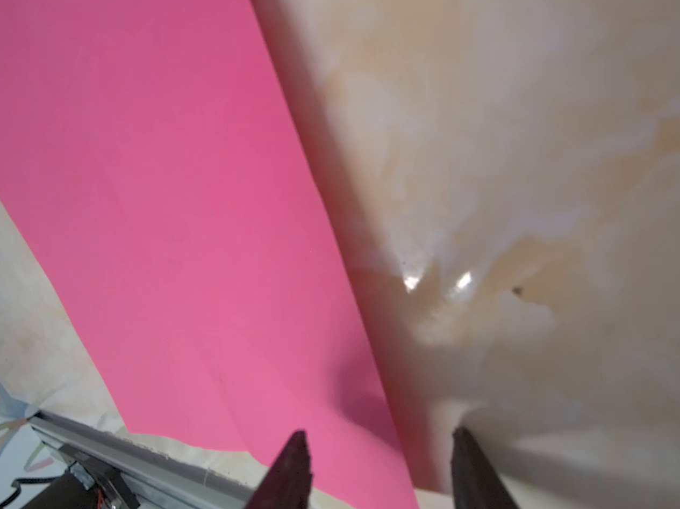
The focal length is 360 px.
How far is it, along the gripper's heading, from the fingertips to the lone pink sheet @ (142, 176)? Approximately 1.8in.
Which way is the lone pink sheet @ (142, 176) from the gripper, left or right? That's left.
